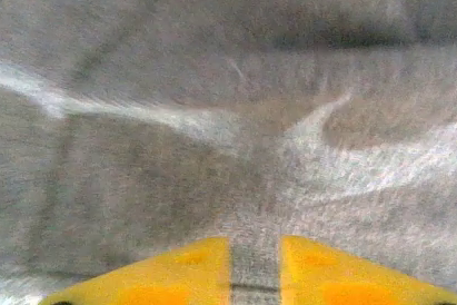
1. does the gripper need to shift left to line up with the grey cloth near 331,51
no
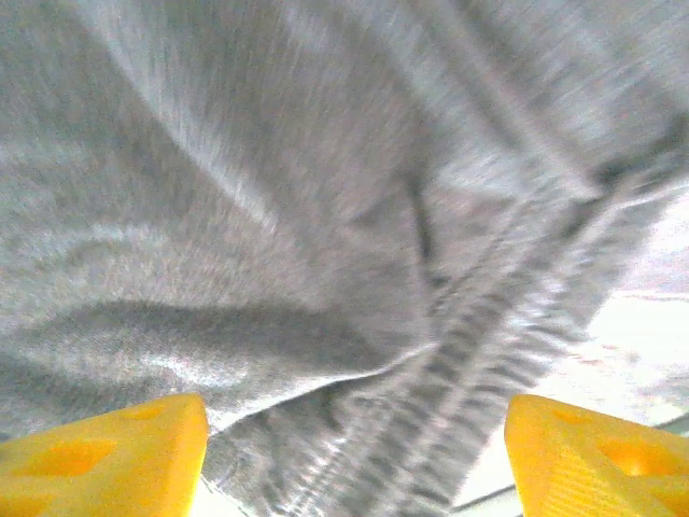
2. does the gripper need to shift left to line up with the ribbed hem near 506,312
no
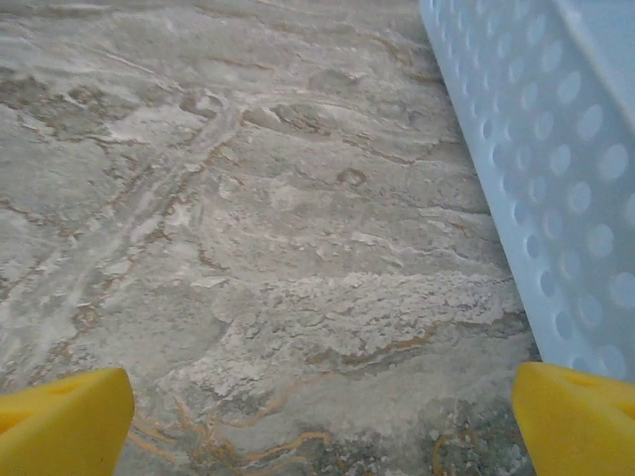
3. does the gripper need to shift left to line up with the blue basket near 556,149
no
